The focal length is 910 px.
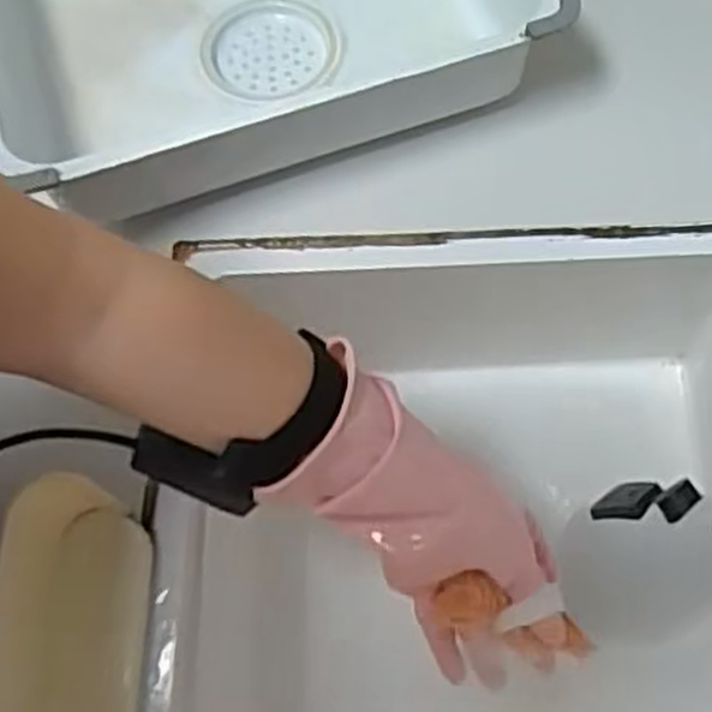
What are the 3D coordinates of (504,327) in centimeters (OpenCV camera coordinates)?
(12.1, -2.5, 73.4)

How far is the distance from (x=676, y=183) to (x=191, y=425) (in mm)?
487

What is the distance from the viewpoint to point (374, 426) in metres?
0.47

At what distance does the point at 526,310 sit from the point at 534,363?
4.5 cm

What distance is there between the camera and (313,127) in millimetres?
529

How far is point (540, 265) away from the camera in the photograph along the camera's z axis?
0.58 m

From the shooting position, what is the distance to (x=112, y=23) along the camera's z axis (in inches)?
24.43

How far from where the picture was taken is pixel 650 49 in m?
0.70

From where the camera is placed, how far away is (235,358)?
1.398 ft

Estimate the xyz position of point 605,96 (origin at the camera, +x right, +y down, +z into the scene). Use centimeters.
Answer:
(21.3, -22.0, 73.2)

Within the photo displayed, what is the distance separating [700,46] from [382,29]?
0.27 m

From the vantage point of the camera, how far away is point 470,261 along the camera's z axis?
58.1cm

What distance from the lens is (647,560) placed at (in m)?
0.71

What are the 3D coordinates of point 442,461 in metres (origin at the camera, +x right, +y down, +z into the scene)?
(0.047, 0.052, 0.496)

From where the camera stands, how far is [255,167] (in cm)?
55.4
